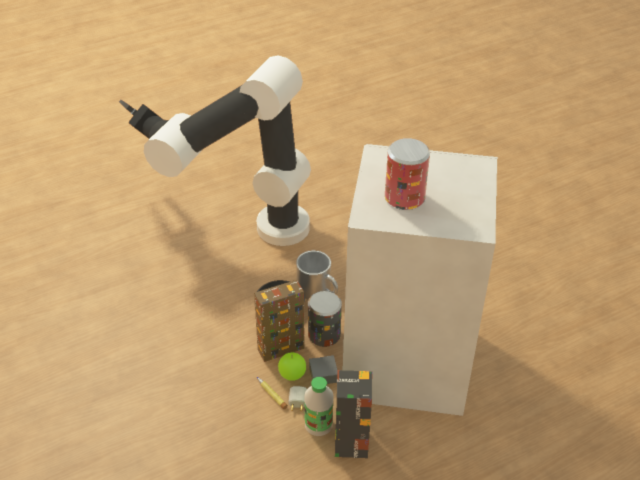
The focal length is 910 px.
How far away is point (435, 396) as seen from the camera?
1.860m

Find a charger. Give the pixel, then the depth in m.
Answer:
(297, 397), 1.888 m

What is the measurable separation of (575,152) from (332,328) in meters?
1.005

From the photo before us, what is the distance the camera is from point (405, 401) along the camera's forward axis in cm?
188.7

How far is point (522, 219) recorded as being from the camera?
234.7 centimetres

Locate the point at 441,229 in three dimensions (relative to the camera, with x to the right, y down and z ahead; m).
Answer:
(0.213, -0.018, 1.583)

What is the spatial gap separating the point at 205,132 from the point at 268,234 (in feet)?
1.135

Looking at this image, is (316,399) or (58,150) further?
(58,150)

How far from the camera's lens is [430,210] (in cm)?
162.1

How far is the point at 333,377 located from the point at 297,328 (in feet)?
0.431

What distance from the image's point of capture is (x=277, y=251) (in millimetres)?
2252

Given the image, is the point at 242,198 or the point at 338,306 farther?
the point at 242,198

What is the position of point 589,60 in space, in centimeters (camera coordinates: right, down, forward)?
(87.0, -58.0, 292.2)

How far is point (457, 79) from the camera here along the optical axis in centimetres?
283.4

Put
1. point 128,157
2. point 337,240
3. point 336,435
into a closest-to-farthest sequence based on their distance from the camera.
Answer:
point 336,435 < point 337,240 < point 128,157

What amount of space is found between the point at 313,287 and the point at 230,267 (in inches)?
9.21

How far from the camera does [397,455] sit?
71.50 inches

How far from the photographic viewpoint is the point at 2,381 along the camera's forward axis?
1947 mm

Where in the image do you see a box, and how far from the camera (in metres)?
(353, 413), 1.712 metres
